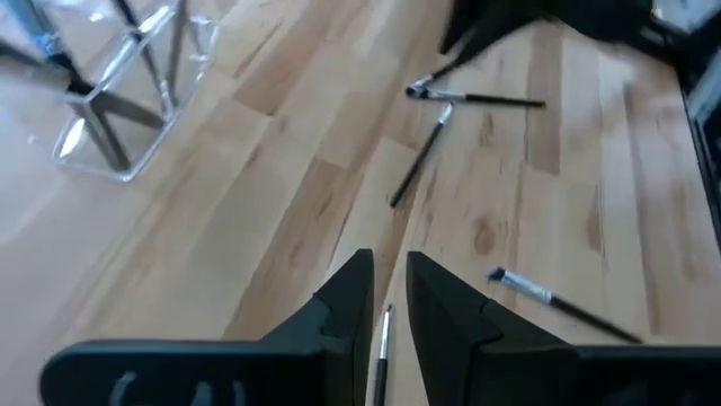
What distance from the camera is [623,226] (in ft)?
1.131

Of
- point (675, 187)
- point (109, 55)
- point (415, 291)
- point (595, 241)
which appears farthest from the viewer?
point (675, 187)

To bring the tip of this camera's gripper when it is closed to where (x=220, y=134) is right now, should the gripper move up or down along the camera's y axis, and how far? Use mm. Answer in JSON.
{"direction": "up", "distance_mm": 74}

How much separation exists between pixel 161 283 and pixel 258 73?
192 millimetres

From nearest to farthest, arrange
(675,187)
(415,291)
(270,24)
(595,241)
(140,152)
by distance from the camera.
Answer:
(415,291), (140,152), (595,241), (270,24), (675,187)

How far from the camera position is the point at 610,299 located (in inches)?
11.83

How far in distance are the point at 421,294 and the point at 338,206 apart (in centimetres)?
19.2

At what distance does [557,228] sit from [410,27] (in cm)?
26.3

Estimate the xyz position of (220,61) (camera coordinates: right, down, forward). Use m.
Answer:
(-0.123, -0.125, 0.313)

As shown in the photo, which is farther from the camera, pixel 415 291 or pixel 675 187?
pixel 675 187

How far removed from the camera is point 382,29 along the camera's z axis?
0.391 m

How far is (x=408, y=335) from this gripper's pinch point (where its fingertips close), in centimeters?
15.2

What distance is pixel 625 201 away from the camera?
36.2 cm

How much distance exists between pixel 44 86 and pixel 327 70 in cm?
21.5

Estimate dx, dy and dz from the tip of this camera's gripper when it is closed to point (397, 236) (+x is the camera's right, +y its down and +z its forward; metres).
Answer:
(0.016, 0.004, 0.168)

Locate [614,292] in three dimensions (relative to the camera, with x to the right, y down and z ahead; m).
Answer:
(0.212, 0.073, 0.305)

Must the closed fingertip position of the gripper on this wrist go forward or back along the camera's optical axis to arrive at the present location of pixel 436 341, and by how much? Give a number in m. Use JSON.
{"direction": "back", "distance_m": 0.031}

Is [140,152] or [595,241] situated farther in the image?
[595,241]

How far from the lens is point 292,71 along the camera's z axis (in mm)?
328

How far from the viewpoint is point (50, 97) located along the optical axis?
25.7 centimetres

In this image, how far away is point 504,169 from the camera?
1.112ft

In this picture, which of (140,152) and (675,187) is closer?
(140,152)

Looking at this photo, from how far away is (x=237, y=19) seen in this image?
0.342 m

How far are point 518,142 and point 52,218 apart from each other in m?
0.380

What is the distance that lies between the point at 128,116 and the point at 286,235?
129mm

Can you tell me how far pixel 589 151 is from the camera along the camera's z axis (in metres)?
0.384

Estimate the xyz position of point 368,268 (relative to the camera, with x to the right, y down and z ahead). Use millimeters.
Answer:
(1, 16, 91)
